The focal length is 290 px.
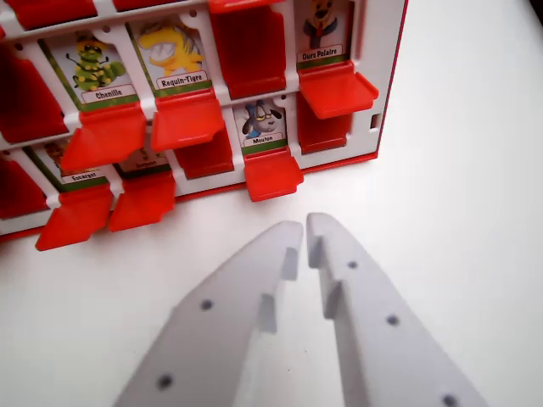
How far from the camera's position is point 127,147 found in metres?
0.108

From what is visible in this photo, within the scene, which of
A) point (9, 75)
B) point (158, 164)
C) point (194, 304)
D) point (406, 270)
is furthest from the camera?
point (406, 270)

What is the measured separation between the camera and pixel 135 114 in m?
0.124

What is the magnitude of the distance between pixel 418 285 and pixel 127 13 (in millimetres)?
193

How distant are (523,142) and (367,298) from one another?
19.0cm

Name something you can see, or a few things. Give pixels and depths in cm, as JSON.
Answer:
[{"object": "red-and-white game board", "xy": [392, 50], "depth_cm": 12.8}]

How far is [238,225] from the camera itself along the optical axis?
173 millimetres

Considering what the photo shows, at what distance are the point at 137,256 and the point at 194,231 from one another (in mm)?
35

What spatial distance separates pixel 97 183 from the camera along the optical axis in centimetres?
15.1

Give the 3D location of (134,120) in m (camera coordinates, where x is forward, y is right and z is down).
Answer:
(0.121, -0.058, -0.031)

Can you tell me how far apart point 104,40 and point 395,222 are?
6.63 inches

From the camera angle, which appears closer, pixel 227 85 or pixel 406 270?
pixel 227 85

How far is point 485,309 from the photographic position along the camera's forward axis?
175 mm

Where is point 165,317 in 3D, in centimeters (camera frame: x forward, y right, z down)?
(16.7, -6.2, 7.0)

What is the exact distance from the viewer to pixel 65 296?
0.540 feet

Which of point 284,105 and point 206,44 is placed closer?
point 206,44

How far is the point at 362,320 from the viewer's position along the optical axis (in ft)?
0.198

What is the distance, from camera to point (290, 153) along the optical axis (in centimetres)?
15.7
